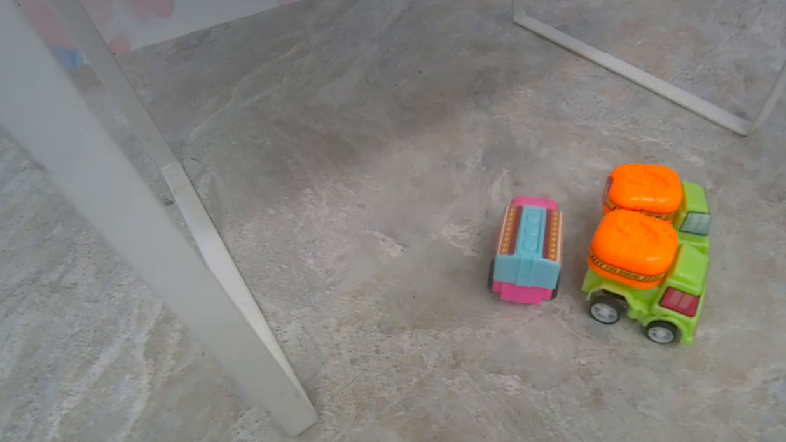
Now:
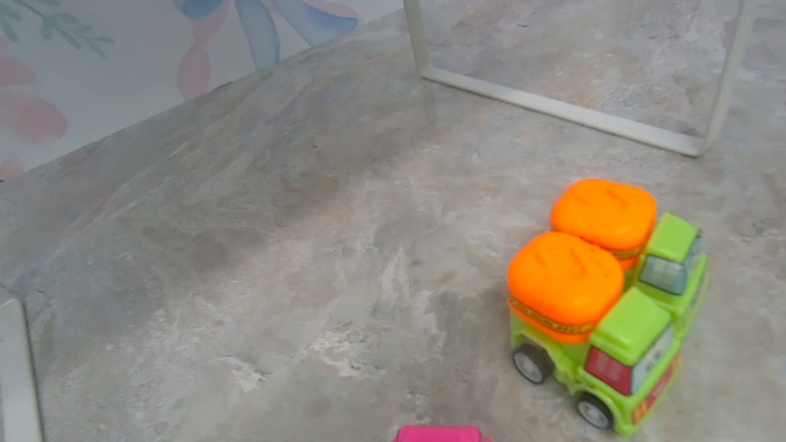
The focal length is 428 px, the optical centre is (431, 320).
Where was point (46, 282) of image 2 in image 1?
[197, 152]
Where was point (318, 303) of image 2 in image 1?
[441, 202]
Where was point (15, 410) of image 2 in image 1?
[207, 245]
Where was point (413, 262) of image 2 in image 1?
[515, 182]
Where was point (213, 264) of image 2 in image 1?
[346, 159]
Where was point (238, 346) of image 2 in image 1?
[380, 224]
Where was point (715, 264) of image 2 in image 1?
[744, 217]
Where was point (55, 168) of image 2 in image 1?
[168, 49]
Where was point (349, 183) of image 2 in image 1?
[455, 110]
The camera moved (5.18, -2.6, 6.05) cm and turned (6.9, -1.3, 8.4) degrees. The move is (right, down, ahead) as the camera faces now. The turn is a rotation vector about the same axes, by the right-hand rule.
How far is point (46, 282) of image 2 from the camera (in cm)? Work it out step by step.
Same point in image 1: (197, 152)
Lens distortion: small, but non-square pixels can throw off triangulation
Depth ~ 23.3 cm
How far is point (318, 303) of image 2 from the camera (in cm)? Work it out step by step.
Same point in image 1: (441, 202)
Lens distortion: small
Without the rotation = (441, 202) rotated by (-6.9, 1.3, -8.4) degrees = (437, 255)
Parallax in x = 437 - 318 = 119 px
Pixels from centre = 437 - 431 = 6 px
Depth = (focal length * move right - pixels from centre * move ahead) / parallax = (428 * 5.18 - 6 * 6.05) / 119 = (2217.04 - 36.3) / 119 = 2180.74 / 119 = 18.3 cm
